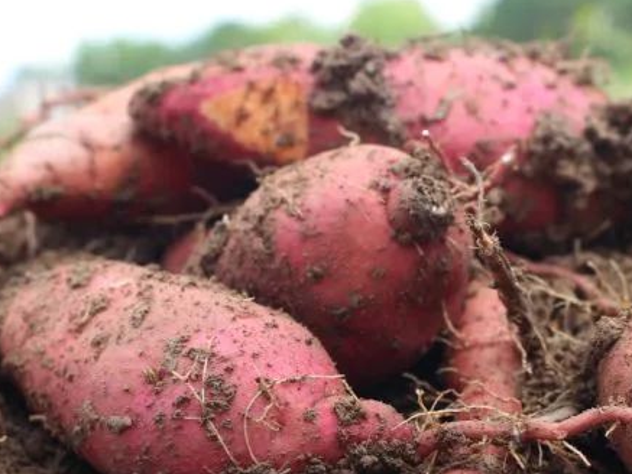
In the real world, the longest dimension of the sweet potato with orange flesh seen at column 388, row 111 is about 164 millimetres.
The range from the camera to the small sweet potato seen at column 178, row 379 is 491 millimetres.
Along the camera's viewing axis, the sweet potato with orange flesh seen at column 388, row 111 is 562 millimetres out.
